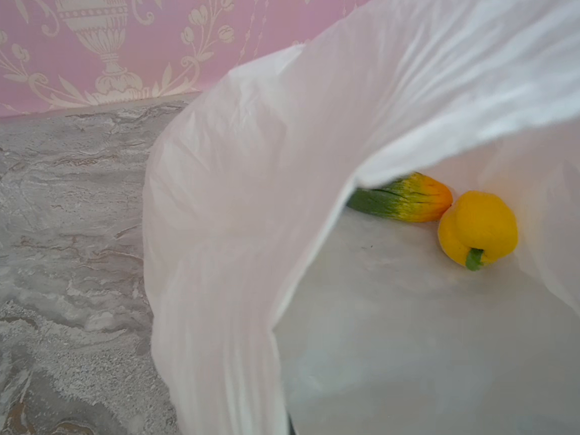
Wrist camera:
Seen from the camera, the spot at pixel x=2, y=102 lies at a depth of 45.9 cm.
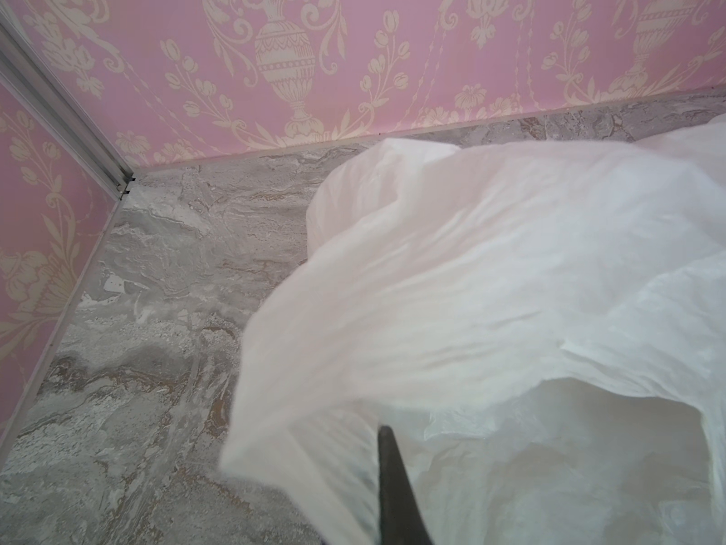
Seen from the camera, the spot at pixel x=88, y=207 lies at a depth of 49.3 cm.
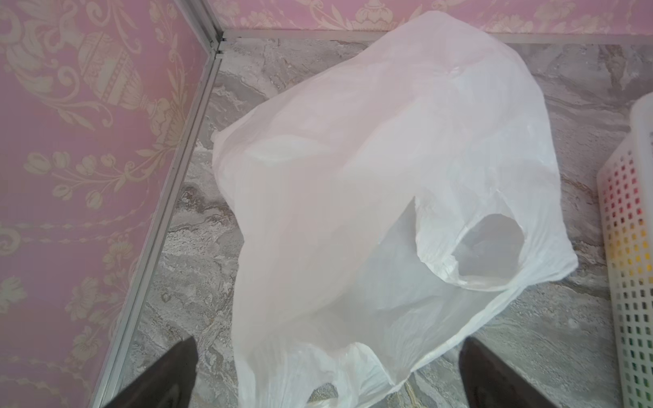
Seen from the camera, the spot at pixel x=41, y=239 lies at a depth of 31.4 cm.
